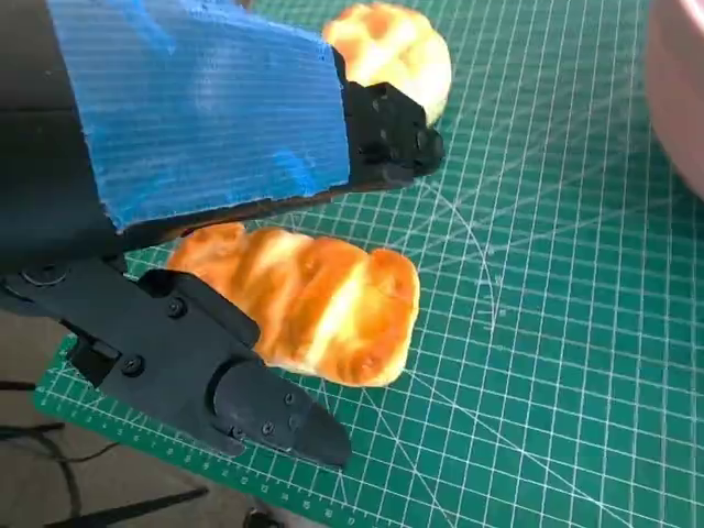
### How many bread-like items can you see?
I can see two bread-like items.

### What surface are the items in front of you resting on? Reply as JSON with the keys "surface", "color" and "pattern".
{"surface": "cutting mat", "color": "green", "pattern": "white grid lines"}

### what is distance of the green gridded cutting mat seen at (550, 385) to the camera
17.9cm

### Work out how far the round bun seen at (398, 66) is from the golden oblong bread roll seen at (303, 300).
13.1cm

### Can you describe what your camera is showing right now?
My black gripper, with blue tape on it, is over a green gridded mat holding an oblong golden bread roll, a round bun and a pink rounded object at the right edge.

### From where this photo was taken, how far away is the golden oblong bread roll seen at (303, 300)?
16.8cm

